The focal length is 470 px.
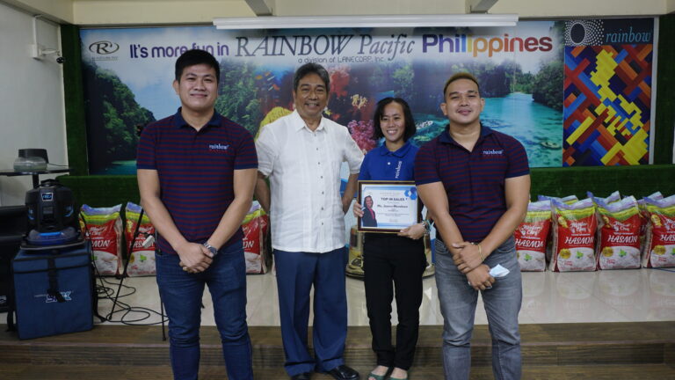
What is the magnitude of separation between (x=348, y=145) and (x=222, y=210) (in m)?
0.81

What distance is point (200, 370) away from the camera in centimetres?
269

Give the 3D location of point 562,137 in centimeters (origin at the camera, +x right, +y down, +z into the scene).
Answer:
(244, -56, 513)

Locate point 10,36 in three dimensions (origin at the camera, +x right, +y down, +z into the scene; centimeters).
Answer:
(-293, -138, 427)

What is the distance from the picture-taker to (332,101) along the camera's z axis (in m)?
5.12

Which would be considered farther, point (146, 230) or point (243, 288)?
point (146, 230)

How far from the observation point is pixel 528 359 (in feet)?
8.77

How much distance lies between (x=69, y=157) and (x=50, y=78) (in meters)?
0.83

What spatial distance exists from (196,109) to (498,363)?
1.65 meters

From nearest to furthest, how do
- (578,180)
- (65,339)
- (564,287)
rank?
(65,339), (564,287), (578,180)

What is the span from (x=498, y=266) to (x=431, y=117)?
3437mm

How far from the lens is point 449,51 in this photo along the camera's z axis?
5059 millimetres

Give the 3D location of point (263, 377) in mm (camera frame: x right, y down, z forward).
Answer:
(-407, 1029, 2604)

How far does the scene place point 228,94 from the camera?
16.8 ft

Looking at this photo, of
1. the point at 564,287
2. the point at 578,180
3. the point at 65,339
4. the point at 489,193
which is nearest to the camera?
the point at 489,193

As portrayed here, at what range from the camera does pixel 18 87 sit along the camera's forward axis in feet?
14.3

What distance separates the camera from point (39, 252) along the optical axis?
297 centimetres

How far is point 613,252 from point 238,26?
4.04 meters

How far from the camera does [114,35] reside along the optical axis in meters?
5.10

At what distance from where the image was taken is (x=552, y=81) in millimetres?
5074

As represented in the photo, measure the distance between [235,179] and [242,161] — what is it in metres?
0.09

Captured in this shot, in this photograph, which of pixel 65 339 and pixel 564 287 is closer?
pixel 65 339
